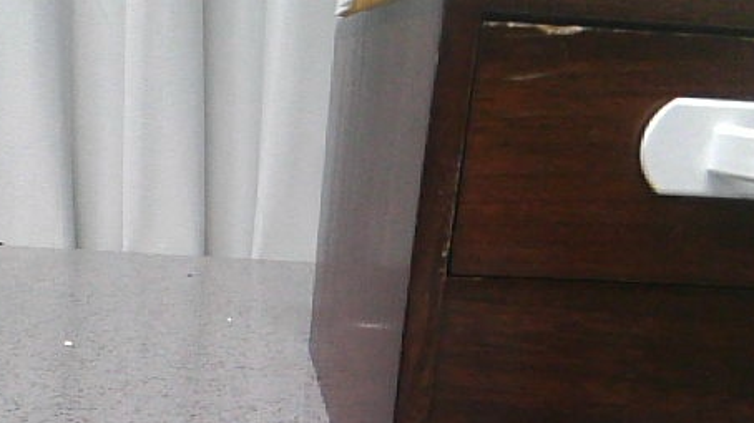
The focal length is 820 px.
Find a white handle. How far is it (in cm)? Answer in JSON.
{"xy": [705, 148], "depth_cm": 25.7}
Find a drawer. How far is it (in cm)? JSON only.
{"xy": [557, 201], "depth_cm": 26.4}
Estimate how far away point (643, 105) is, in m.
0.256
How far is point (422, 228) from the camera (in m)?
0.264
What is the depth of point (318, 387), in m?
0.479
